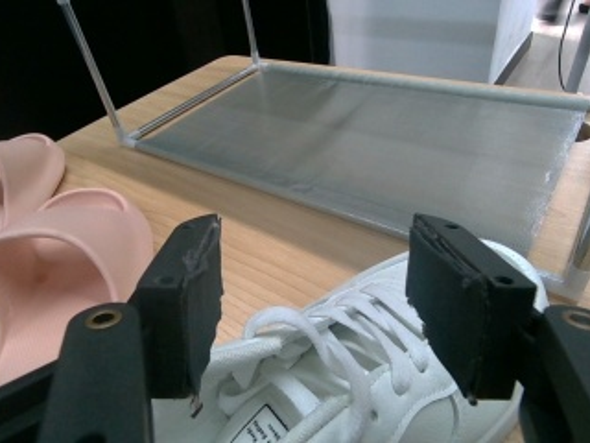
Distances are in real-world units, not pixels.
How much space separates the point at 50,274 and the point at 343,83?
16.09 inches

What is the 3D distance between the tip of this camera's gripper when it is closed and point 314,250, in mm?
200

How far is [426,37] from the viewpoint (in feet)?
5.473

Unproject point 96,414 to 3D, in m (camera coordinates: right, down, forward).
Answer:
(-0.024, 0.024, 0.048)

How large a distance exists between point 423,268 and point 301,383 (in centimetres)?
8.1

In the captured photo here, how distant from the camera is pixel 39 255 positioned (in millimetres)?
318

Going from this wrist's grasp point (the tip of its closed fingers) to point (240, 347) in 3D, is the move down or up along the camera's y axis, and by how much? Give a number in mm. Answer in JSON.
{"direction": "down", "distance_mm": 40}

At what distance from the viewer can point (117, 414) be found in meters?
0.048

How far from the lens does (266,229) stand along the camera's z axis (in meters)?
0.338

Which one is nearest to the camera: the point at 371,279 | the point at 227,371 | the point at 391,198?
the point at 227,371

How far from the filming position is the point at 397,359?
0.145 m

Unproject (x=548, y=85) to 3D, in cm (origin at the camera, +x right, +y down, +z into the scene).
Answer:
(108.6, -58.2, 174.4)

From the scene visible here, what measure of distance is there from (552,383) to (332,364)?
3.47 inches

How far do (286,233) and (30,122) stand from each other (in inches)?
40.37

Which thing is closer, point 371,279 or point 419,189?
point 371,279

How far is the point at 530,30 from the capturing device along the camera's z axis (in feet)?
6.763

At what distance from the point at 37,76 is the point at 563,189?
1180 millimetres

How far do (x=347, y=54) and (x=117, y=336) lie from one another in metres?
2.025

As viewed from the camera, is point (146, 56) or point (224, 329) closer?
point (224, 329)

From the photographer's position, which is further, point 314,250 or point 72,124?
point 72,124

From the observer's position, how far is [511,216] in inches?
12.16

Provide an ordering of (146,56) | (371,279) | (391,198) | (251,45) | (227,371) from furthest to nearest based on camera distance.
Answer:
(146,56), (251,45), (391,198), (371,279), (227,371)

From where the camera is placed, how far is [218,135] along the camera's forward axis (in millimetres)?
474

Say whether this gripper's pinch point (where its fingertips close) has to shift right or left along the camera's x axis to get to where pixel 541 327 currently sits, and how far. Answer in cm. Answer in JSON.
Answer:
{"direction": "right", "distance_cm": 3.7}

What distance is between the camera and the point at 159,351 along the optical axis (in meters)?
0.072

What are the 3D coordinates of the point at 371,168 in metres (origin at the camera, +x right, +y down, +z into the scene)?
(0.072, -0.049, 0.380)

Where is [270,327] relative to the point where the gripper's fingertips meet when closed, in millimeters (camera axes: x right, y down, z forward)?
(-15, 36, 47)
